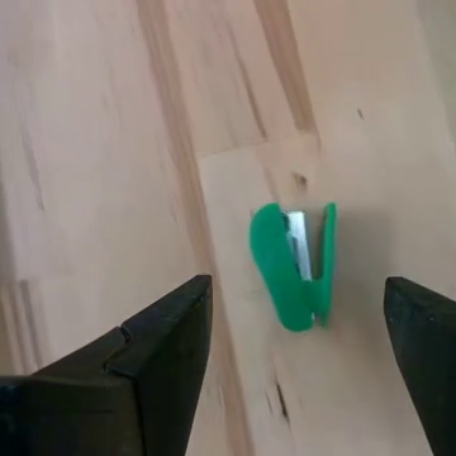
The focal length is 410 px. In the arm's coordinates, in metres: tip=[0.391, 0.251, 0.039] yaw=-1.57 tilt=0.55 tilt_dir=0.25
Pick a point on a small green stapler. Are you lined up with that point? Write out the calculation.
Small green stapler: at (294, 264)
Spot straight below the gripper: (306, 303)
Gap right in the image ≈ -0.004 m
Gap up in the image ≈ 0.012 m
Image right, in the arm's axes = (cos(yaw), sin(yaw)) = (cos(-1.57), sin(-1.57)) = (0.001, -1.000)
Image up, in the arm's axes = (-sin(yaw), cos(yaw)) = (1.000, 0.001)
Move = gap right · image right + gap up · image up = -0.004 · (0.001, -1.000) + 0.012 · (1.000, 0.001) = (0.012, 0.004) m
Target = tip + move = (0.391, 0.251) + (0.012, 0.004) = (0.403, 0.255) m
Distance to move = √(0.012² + 0.004²) = 0.013 m
Lined up (within 0.02 m)? 0.013 < 0.02, so yes
